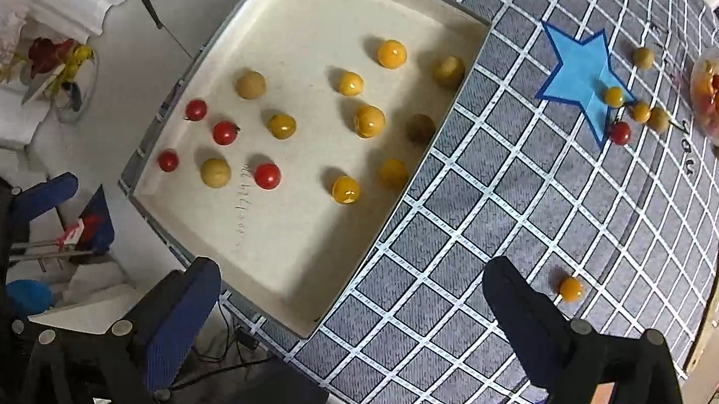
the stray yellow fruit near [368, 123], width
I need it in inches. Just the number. 0.9
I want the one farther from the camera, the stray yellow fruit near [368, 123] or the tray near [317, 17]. tray
